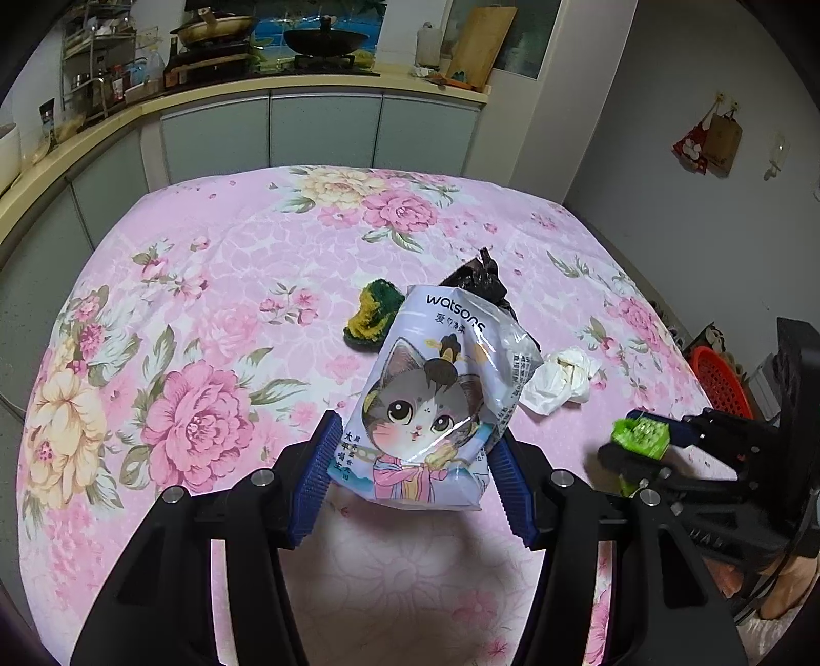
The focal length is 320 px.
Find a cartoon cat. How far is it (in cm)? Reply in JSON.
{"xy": [436, 395], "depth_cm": 9.4}
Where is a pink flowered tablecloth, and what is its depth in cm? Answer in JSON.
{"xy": [205, 308], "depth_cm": 19.2}
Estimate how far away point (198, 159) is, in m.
0.716
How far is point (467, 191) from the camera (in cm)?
37.6
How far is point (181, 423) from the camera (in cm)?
14.1
